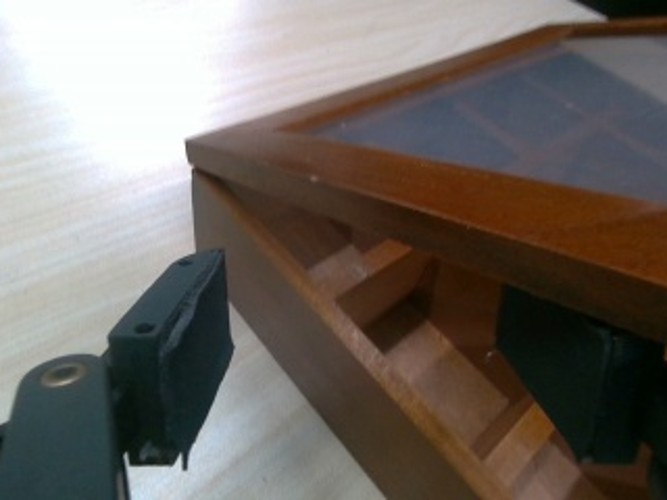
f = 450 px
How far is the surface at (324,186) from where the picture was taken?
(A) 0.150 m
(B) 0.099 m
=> (B) 0.099 m
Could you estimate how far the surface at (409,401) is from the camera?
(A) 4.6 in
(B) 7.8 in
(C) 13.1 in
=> (A) 4.6 in
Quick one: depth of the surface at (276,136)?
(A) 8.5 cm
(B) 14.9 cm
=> (B) 14.9 cm
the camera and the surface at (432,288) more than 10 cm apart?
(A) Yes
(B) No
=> (A) Yes
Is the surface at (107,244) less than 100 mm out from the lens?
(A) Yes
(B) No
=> (B) No
